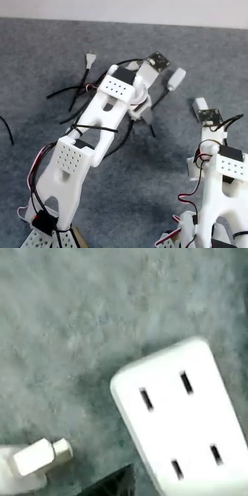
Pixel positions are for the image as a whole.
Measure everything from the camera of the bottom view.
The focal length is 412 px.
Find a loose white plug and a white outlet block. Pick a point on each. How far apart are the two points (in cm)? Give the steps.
Loose white plug: pixel (22, 464), depth: about 13.2 cm
White outlet block: pixel (187, 427), depth: about 11.7 cm
Difference in the image plane: about 5.3 cm
Depth difference = 13.2 - 11.7 = 1.5 cm
Total distance = sqrt(difference in the image plane^2 + depth difference^2) = sqrt(5.3^2 + 1.5^2) = 5.5 cm
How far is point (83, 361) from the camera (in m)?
0.135
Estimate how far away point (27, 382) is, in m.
0.139
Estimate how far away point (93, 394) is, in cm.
13.7
